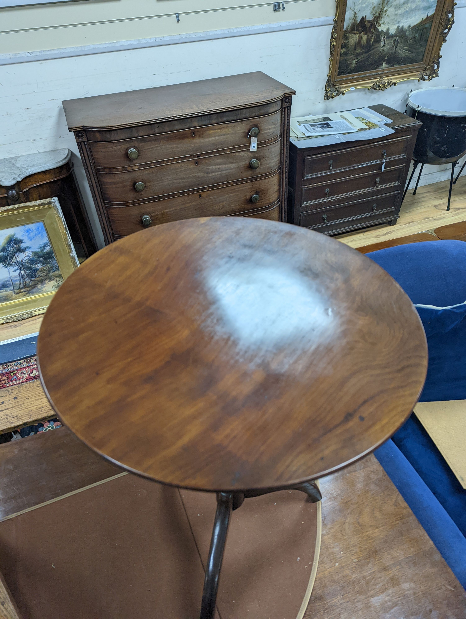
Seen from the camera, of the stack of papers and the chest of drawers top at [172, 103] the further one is the stack of papers.
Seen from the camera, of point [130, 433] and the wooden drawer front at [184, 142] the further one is the wooden drawer front at [184, 142].
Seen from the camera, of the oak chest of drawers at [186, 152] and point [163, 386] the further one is the oak chest of drawers at [186, 152].
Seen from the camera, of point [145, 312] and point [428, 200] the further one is point [428, 200].
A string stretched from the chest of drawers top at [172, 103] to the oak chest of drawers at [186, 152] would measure 23 centimetres.
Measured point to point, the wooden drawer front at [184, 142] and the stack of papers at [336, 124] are 98 centimetres apart.
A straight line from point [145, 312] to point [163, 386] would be 22 centimetres long.
